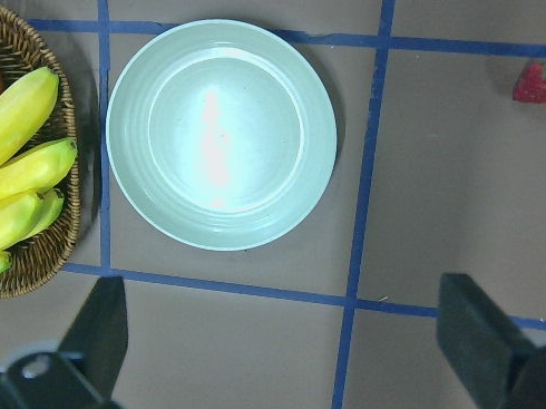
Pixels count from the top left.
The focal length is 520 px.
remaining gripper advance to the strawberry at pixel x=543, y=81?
24.4 cm forward.
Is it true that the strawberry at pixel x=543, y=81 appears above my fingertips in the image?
Yes.
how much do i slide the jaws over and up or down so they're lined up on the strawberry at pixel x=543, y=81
Jog 20.4 cm to the right and 4.8 cm up.
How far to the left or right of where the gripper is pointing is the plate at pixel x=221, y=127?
3.7 cm to the left, more or less.
